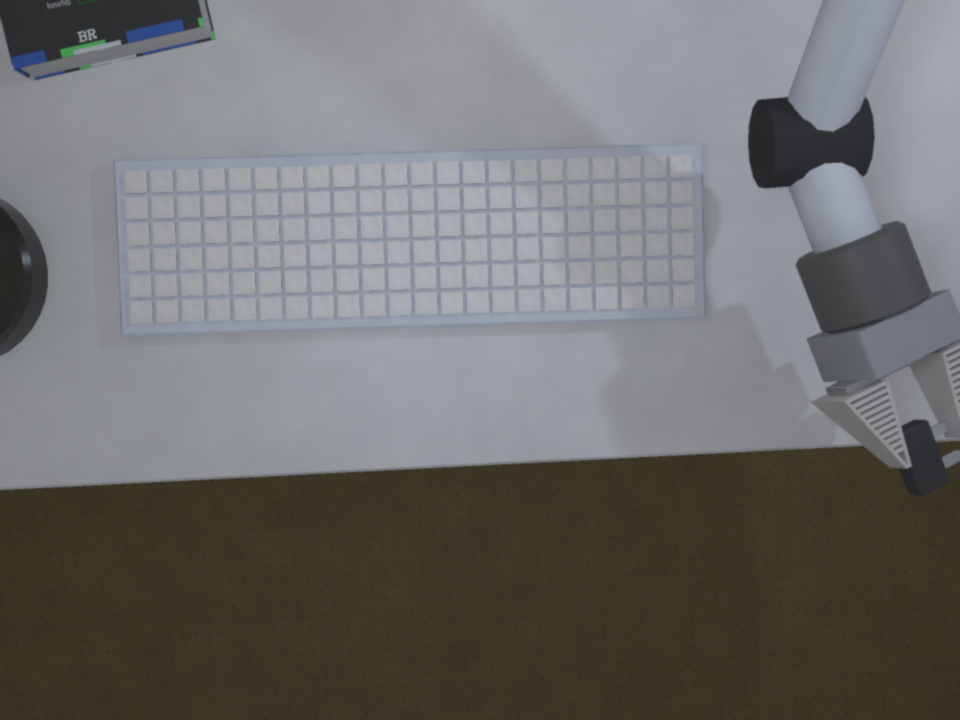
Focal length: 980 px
Weighing the charger @ 926,457 against the point at 318,430 for camera distance, the nearer is the charger @ 926,457.
The range from the camera to the point at 590,138 is 0.732 metres.
The Euclidean distance from the point at 318,430 to the charger @ 926,457 measures 0.426 metres.
Taking depth into account, the point at 670,591 and the point at 263,657 are 0.660 metres apart.
In terms of distance to the camera, between the point at 885,313 and the point at 742,353 the larger belongs to the point at 742,353.
